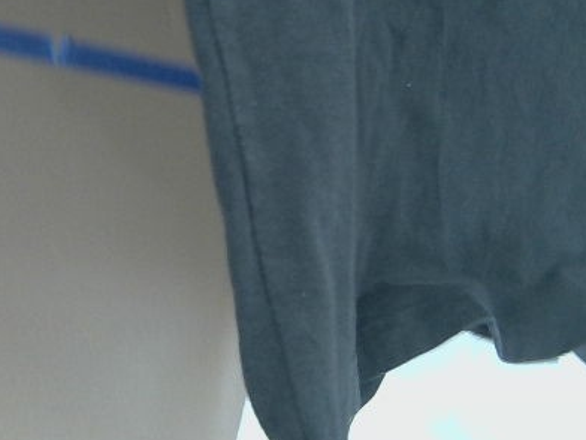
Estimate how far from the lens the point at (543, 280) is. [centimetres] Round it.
roughly 29 centimetres
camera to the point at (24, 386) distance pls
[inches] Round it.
roughly 11 inches
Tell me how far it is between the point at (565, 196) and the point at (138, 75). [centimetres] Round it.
roughly 18 centimetres
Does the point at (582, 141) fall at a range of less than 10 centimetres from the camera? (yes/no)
no
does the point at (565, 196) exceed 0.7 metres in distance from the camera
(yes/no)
no
